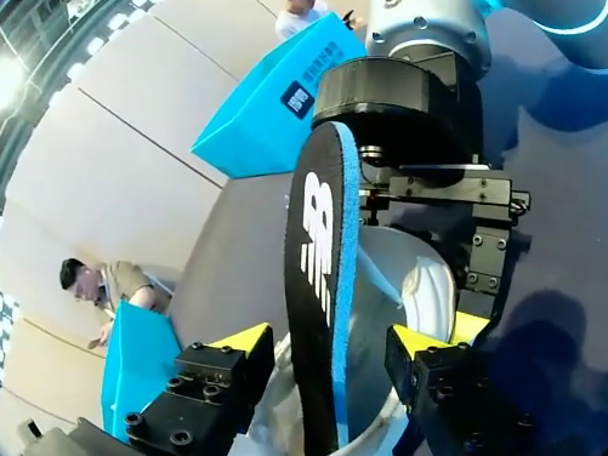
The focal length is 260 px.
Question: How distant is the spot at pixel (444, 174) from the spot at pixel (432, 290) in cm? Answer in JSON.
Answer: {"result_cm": 6.3}

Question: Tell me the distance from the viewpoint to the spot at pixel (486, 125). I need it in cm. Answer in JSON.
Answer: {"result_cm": 20.8}

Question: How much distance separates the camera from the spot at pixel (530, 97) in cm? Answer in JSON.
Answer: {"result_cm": 17.2}

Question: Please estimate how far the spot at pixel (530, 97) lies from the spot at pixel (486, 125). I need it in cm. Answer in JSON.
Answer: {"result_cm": 7.6}

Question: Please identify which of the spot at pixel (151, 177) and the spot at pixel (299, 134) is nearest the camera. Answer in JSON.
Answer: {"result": "spot at pixel (299, 134)"}

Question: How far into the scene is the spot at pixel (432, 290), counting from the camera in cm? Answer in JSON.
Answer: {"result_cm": 10.4}

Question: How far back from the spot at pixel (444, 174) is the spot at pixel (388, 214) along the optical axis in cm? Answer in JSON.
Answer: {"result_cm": 13.1}

